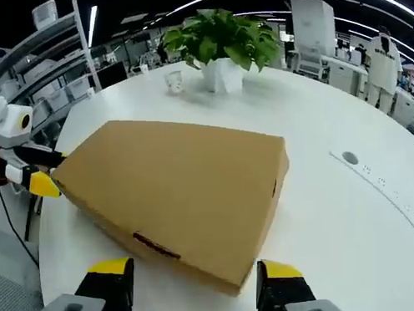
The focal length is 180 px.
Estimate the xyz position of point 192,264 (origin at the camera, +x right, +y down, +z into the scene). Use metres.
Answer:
(-0.008, 0.063, 0.088)

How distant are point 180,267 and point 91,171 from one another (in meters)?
0.154

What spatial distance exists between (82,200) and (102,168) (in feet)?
0.152

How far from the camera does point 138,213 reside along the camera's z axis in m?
0.122

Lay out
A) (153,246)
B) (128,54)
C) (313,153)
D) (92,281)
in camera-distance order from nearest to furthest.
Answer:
(92,281) → (153,246) → (313,153) → (128,54)

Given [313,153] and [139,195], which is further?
[313,153]

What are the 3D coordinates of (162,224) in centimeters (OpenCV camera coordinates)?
(-3.1, 4.7, 11.3)

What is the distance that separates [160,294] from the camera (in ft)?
0.456

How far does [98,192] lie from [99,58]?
640.3cm

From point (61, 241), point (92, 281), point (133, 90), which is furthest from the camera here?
point (133, 90)

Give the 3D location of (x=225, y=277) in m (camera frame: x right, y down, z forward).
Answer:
(0.011, 0.066, 0.080)

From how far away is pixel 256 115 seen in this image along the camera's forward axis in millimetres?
432

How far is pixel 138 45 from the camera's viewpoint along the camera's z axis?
4890 millimetres

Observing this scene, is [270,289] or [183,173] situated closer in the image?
[270,289]

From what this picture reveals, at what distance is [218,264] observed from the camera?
0.087 metres

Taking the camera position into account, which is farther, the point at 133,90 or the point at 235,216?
the point at 133,90

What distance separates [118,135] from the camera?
23.3 centimetres

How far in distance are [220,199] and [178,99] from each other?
52.8 centimetres

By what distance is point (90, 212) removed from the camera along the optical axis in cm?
14.6

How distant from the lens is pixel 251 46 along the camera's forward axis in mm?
459

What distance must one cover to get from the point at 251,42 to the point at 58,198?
0.654 meters

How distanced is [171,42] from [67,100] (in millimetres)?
1888

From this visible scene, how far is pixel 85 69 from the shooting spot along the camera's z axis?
11.629 feet
